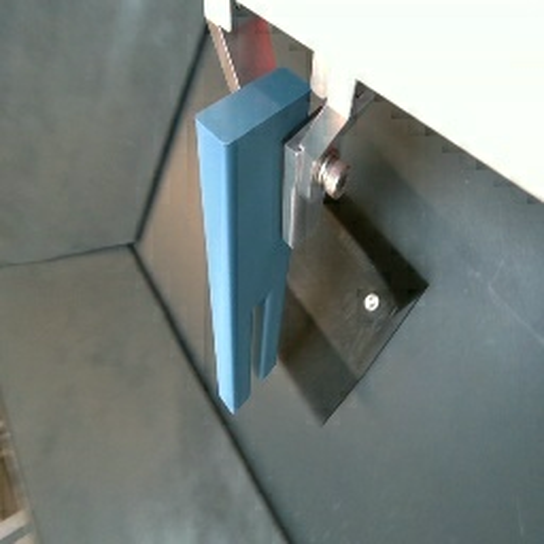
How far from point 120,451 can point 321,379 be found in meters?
0.239

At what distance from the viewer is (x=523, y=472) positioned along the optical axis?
0.208 meters

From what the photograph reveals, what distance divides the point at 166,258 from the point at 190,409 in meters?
0.140

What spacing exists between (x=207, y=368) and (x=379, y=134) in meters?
0.259

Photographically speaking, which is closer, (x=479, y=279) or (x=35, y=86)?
(x=479, y=279)

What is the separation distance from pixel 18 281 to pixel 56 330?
0.093m

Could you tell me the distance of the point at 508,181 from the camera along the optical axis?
0.202 metres

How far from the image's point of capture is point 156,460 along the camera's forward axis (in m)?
0.353

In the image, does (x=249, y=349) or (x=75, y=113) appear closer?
(x=249, y=349)

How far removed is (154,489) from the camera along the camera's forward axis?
34.3 centimetres

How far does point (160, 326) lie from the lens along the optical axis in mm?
409

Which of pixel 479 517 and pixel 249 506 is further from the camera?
pixel 249 506

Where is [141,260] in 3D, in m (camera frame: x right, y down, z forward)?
(-0.168, -0.012, 0.446)

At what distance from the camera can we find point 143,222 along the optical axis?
43.6 cm

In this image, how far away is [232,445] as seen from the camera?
1.159 feet

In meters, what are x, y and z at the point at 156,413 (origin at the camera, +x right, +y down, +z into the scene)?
(-0.123, 0.119, 0.371)

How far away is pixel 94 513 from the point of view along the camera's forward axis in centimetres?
34.0

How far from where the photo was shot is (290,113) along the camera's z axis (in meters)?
0.110

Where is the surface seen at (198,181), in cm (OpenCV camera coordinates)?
(-7.4, -7.5, 36.8)

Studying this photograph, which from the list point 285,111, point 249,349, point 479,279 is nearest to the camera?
point 285,111

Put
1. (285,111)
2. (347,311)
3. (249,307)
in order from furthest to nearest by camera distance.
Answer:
(347,311)
(249,307)
(285,111)

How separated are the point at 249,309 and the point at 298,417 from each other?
0.607 feet

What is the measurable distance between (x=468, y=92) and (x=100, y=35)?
0.385 m
